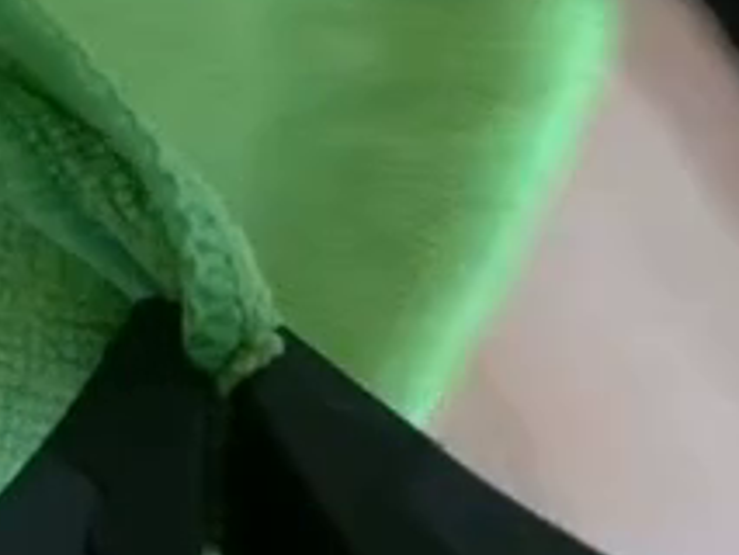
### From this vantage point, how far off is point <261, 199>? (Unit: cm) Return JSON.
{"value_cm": 16.5}

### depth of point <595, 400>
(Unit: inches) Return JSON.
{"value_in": 8.4}

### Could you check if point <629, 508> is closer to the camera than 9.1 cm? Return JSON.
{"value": false}

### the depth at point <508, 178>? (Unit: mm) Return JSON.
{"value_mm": 171}

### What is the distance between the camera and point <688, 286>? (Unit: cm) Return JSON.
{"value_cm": 23.2}

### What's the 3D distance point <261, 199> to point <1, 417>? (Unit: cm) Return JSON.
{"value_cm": 5.6}

